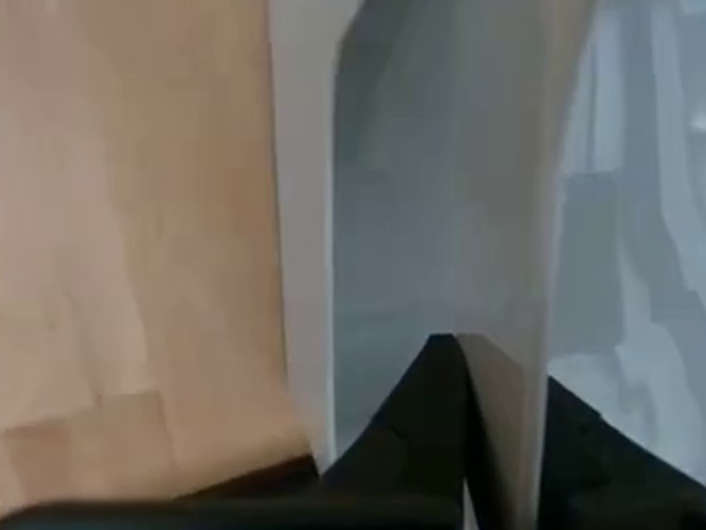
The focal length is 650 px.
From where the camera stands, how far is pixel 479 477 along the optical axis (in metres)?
0.080

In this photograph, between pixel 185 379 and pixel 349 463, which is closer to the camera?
pixel 349 463

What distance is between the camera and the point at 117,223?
0.618 feet

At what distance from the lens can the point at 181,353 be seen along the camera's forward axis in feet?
0.710

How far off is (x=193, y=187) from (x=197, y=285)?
33 millimetres

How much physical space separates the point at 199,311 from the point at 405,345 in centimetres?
7.0

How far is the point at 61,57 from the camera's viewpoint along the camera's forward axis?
0.164 m

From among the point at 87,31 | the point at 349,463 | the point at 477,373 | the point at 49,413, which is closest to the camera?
the point at 349,463

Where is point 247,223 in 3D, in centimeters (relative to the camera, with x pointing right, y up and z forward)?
(-3.3, 1.3, 20.4)

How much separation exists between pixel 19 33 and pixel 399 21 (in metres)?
0.097

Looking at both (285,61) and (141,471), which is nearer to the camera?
(285,61)

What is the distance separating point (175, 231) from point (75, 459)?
8.7cm

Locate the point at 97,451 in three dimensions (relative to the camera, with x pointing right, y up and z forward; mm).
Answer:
(-85, -62, 221)

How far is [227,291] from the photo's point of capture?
0.213 m

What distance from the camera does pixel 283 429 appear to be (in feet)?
0.817

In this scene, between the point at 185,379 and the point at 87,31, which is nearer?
the point at 87,31

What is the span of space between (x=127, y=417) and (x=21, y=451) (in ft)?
0.107

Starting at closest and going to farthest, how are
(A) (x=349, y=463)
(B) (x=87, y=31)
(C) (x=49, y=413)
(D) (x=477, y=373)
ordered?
(A) (x=349, y=463) → (D) (x=477, y=373) → (B) (x=87, y=31) → (C) (x=49, y=413)

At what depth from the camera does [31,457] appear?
0.212 m

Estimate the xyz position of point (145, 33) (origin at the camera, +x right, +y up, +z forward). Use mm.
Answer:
(-53, 59, 169)

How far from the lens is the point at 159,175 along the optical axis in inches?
7.35

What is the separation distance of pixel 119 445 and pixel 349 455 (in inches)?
7.06

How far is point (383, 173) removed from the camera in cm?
20.2
